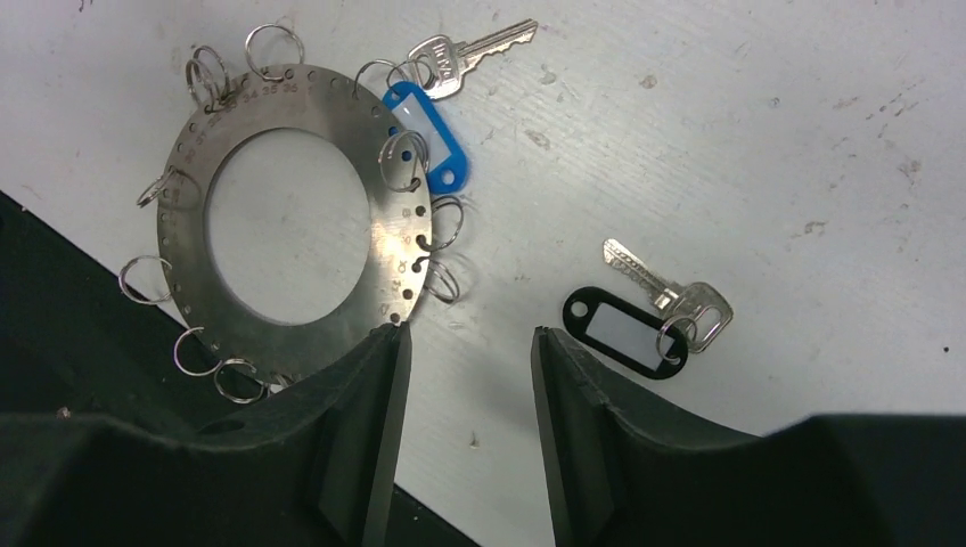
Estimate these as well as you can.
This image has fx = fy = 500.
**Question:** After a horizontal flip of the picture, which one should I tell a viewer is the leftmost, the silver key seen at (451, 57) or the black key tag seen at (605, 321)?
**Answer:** The black key tag.

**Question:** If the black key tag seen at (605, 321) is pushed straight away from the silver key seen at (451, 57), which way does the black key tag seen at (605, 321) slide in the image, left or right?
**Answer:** Right.

